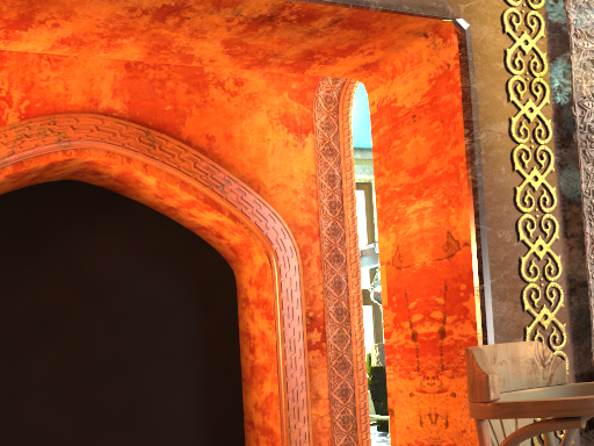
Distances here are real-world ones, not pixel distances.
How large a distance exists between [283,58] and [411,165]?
85cm

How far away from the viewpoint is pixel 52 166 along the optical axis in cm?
744

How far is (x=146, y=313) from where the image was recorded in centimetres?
816

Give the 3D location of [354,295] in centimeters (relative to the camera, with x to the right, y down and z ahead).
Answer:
(44, 56, 780)

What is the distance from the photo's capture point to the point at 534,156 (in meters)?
4.83

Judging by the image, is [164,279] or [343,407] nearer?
[343,407]

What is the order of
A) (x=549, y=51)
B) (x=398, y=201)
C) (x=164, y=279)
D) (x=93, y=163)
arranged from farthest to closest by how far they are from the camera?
(x=164, y=279), (x=93, y=163), (x=398, y=201), (x=549, y=51)

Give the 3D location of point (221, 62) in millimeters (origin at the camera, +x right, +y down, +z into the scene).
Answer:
(-375, -816, 5430)

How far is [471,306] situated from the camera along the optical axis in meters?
4.70

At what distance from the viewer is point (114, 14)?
4.70 meters

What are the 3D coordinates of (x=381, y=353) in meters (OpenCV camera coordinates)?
(1.13, 1.77, 13.62)

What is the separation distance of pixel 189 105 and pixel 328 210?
1.25 m

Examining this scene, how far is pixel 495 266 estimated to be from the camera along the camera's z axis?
467cm

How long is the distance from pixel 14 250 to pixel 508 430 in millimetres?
5436

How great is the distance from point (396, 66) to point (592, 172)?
1244 millimetres

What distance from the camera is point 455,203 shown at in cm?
485

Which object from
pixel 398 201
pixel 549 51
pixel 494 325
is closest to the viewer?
pixel 494 325

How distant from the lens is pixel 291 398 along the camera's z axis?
7561 mm

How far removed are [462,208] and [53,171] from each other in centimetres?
375

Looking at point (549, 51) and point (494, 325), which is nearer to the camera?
point (494, 325)

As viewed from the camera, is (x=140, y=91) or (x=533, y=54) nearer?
(x=533, y=54)

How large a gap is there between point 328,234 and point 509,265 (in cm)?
325

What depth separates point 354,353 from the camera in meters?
7.76
